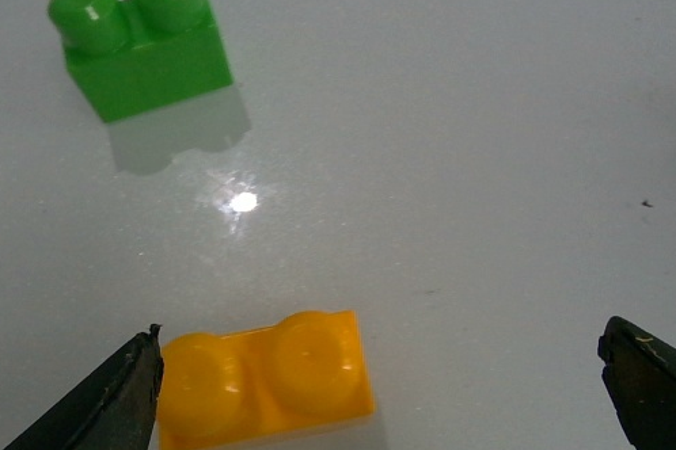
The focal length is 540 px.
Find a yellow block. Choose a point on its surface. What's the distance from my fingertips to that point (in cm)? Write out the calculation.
Where the fingertips would meet: pixel (364, 323), depth ≈ 10.2 cm
Yellow block: pixel (265, 382), depth ≈ 14.8 cm
Forward = object depth − fingertip depth = 14.8 − 10.2 = 4.6 cm
Right of the fingertips ≈ -2.3 cm
Down from the fingertips ≈ 2.6 cm
Total distance = √(forward² + right² + down²) = √(4.6² + (-2.3)² + 2.6²) = 5.8 cm
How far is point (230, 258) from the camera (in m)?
0.221
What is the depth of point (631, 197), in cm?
22.8
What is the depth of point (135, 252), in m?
0.224
